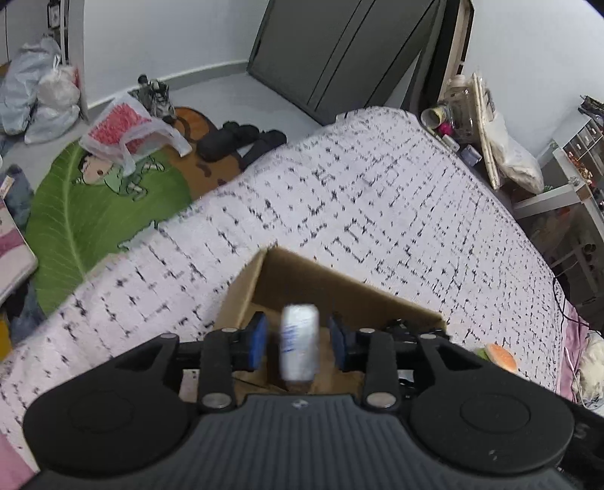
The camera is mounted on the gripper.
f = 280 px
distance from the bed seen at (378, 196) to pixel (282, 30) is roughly 124.8 centimetres
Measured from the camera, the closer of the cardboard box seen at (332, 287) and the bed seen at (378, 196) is the cardboard box.
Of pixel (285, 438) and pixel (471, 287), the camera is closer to pixel (285, 438).
